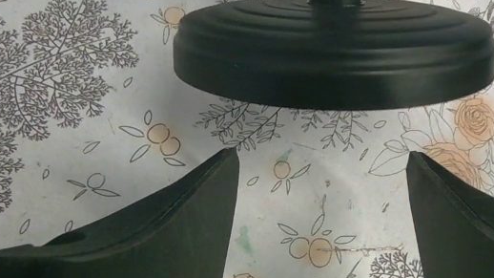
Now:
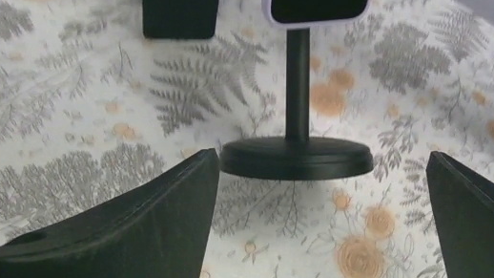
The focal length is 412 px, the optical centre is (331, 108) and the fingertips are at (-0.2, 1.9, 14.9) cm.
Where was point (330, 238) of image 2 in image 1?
[403, 147]
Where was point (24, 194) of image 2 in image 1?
out of view
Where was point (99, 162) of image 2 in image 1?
[20, 34]
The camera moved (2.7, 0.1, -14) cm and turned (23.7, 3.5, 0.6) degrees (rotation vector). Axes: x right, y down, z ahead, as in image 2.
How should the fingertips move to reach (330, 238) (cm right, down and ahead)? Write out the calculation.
In image 1: (403, 147)
Lens distortion: small
Without the rotation = (403, 147) rotated by (-23.7, -3.5, -0.6) degrees = (386, 335)
Disparity in y = 335 - 238 = 97 px
Pixels from centre = 335 - 108 = 227 px
Depth = (focal length * move down - pixels from centre * move ahead) / disparity = (412 * 0.1 - 227 * (-14)) / 97 = (41.2 - (-3178)) / 97 = 3219.2 / 97 = 33.2 cm
Right of the camera = (x - centre x) * depth / focal length = (330 - 331) * 33.2 / 412 = -0.1 cm
Down from the camera = (y - centre y) * depth / focal length = (238 - 108) * 33.2 / 412 = 10.5 cm
From the fingertips = (right, down, depth) - fingertips = (-0.1, 10.5, 33.2) - (-0.2, 1.9, 14.9) = (0.1, 8.6, 18.3) cm
Between the fingers? no
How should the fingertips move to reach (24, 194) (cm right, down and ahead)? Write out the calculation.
In image 1: out of view, so can't triangulate
Depth by eye ≈ 28.1 cm
Right of the camera ≈ -21.3 cm
Down from the camera ≈ 5.9 cm
From the fingertips = (right, down, depth) - fingertips = (-21.3, 5.9, 28.1) - (-0.2, 1.9, 14.9) = (-21.1, 4.0, 13.2) cm
Between the fingers? no
